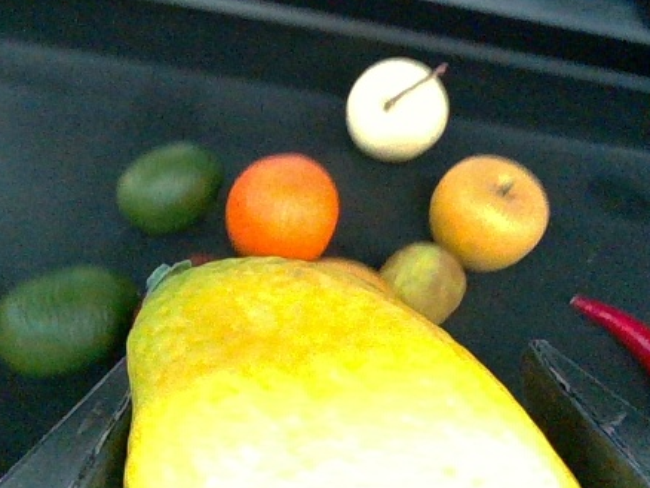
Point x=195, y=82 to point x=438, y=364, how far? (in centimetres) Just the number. 49.5
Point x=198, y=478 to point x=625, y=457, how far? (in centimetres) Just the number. 5.1
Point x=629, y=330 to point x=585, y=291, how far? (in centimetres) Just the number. 4.3
